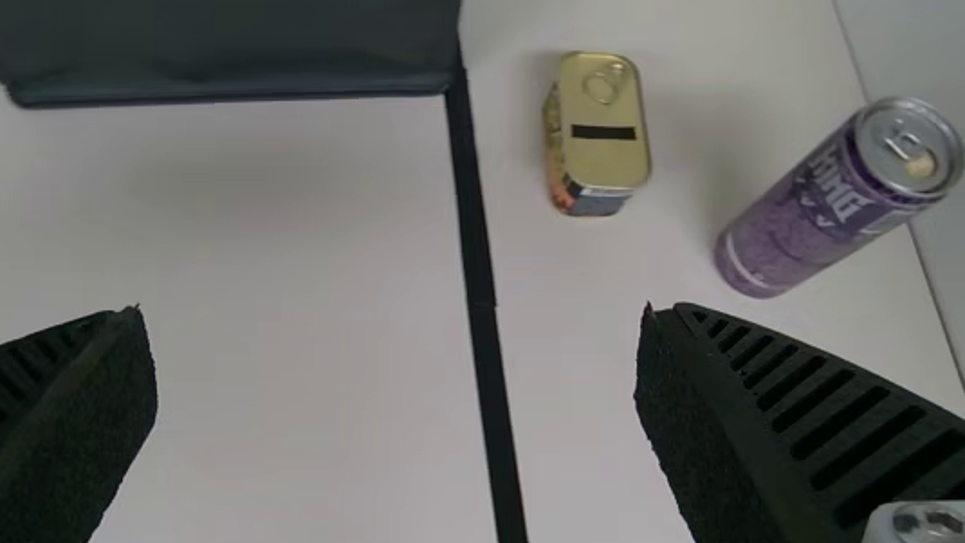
Input: What's the purple can at <843, 193>'s width?
Output: 5.5 cm
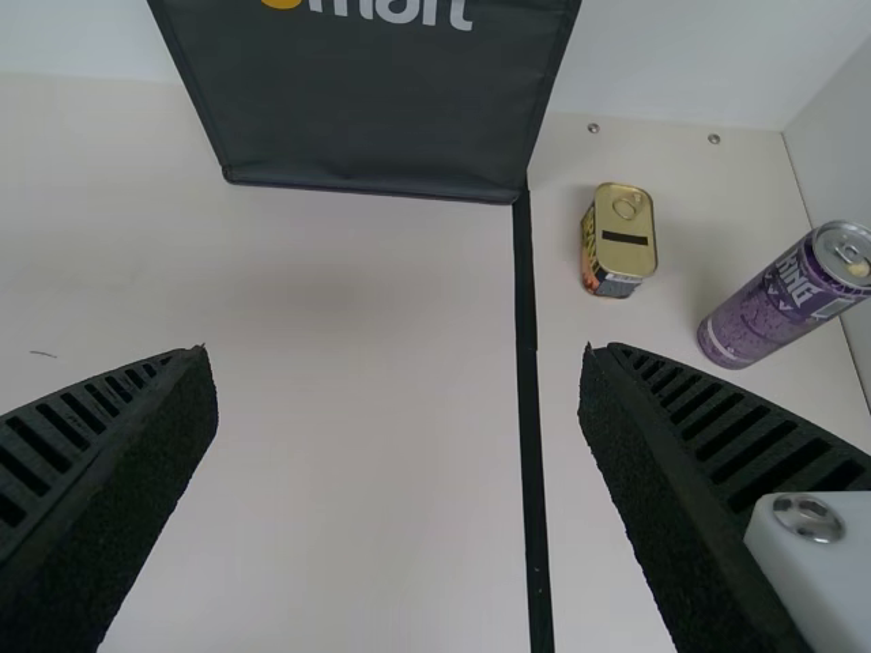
Input: What's the squat meat tin at <619, 245>'s width?
Output: 6.5 cm
